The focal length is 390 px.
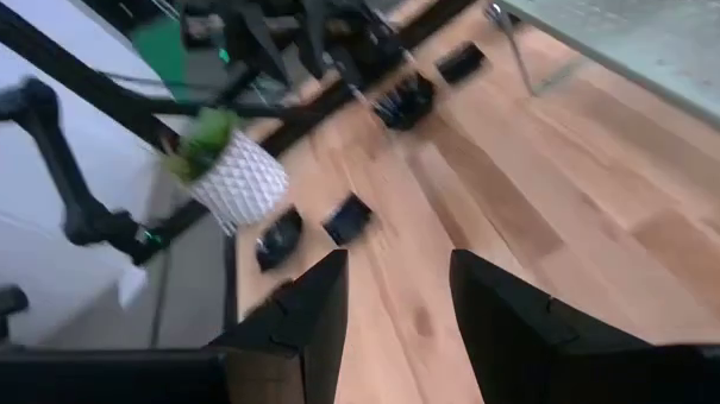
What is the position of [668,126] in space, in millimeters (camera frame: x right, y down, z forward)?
(282, -69, 343)

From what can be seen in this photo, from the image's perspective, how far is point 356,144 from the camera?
60.9cm

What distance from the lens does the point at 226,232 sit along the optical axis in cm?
69.4

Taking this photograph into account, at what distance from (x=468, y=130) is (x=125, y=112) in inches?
20.59

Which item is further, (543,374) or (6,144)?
(6,144)

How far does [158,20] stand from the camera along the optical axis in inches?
120.86

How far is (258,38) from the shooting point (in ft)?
1.165

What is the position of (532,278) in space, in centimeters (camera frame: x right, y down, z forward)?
(15.5, 6.9, 34.3)

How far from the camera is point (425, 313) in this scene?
387mm

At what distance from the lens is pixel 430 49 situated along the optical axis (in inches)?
24.96

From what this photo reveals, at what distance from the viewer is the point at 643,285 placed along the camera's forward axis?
29.1 centimetres

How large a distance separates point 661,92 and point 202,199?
1.870 feet

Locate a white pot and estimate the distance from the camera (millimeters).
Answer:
[237,172], 591 millimeters

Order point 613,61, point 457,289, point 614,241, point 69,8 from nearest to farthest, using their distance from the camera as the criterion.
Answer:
point 457,289
point 613,61
point 614,241
point 69,8

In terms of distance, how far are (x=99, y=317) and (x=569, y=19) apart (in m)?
3.331

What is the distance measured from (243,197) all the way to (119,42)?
3.036m

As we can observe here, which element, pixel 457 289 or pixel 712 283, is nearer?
pixel 457 289

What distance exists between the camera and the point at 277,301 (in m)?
0.074
